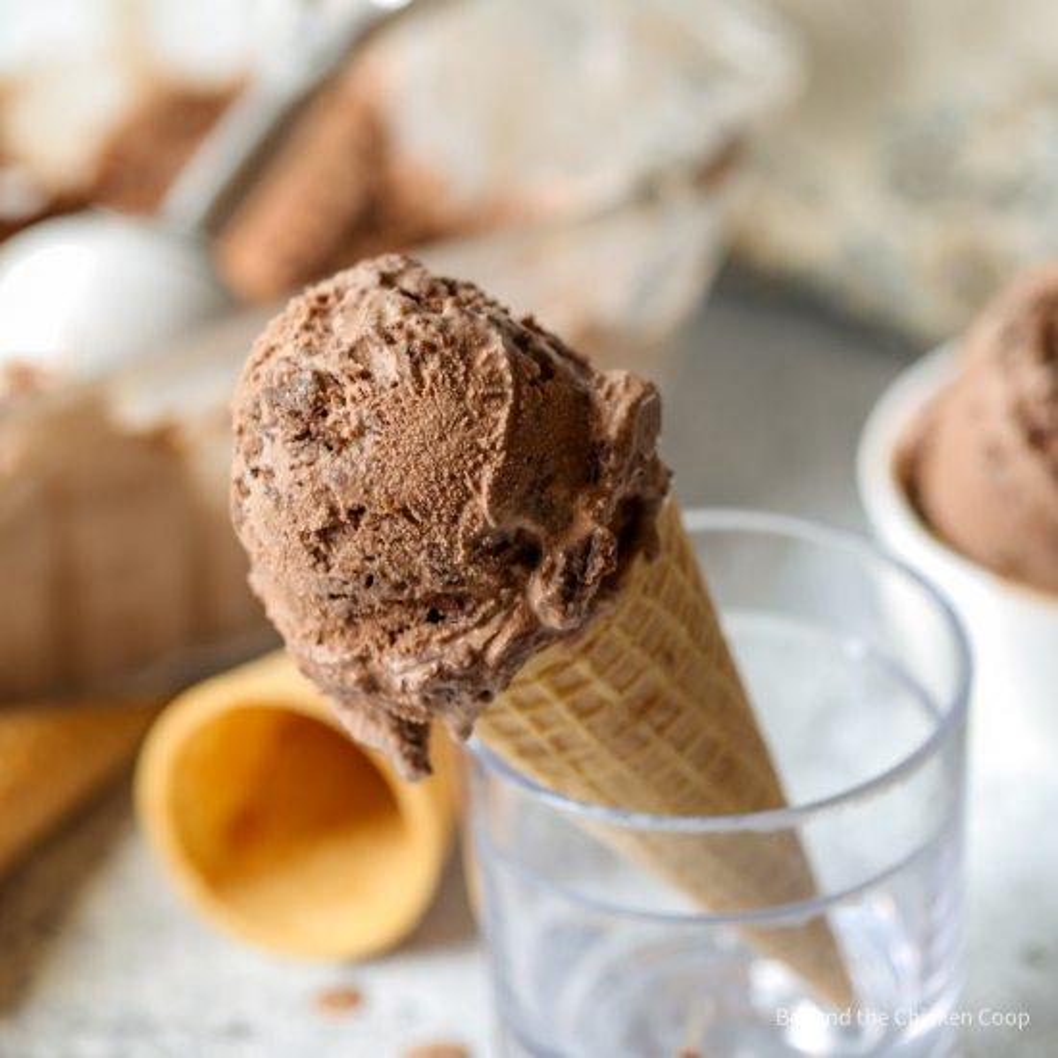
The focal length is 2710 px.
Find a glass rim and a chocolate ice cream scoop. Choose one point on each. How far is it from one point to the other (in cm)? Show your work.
Glass rim: at (818, 805), depth ~ 39.3 cm
Chocolate ice cream scoop: at (433, 495), depth ~ 35.7 cm
Difference in the image plane ~ 7.0 cm
Depth difference = 39.3 - 35.7 = 3.6 cm
Total distance = sqrt(difference in the image plane**2 + depth difference**2) = sqrt(7.0**2 + 3.6**2) = 7.9 cm
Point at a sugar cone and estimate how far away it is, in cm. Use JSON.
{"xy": [670, 749], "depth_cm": 39.6}
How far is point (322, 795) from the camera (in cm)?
52.6
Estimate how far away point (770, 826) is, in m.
0.393
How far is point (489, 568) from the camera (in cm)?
36.1
